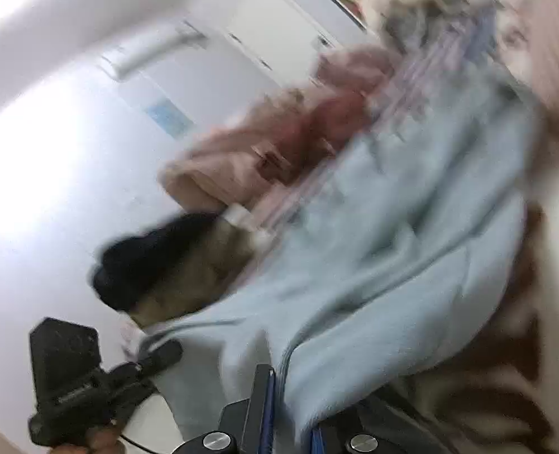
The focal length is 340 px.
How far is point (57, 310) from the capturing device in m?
2.072

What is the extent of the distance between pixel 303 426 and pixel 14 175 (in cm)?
302.0

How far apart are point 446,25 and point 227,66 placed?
2612 millimetres

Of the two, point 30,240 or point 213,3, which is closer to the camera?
point 30,240

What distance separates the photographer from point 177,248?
1.812 ft

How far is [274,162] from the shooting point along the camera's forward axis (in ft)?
2.530

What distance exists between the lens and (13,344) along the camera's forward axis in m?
1.803

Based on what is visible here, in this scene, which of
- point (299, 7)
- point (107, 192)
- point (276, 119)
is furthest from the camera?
point (299, 7)

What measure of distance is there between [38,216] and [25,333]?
2.907 feet

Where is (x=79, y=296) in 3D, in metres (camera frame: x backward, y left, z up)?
(-2.196, 1.482, -0.456)

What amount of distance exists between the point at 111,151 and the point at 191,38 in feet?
5.754

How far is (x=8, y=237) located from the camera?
2.013 meters

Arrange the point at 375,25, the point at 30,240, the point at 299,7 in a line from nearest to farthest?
the point at 375,25 → the point at 30,240 → the point at 299,7

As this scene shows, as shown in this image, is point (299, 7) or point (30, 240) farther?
point (299, 7)

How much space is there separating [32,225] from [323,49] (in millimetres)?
3101

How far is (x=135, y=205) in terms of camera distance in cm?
262.9

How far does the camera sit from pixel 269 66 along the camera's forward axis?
370.5 cm

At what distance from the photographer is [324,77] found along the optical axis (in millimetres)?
1224

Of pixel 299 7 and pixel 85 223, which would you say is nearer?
pixel 85 223

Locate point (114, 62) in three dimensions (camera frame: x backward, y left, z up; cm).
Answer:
(-271.2, 151.6, 161.4)

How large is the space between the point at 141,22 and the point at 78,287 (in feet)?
9.506

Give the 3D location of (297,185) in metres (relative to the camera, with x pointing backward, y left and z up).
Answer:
(-0.787, -0.040, 0.097)

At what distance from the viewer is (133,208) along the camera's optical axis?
261.5cm
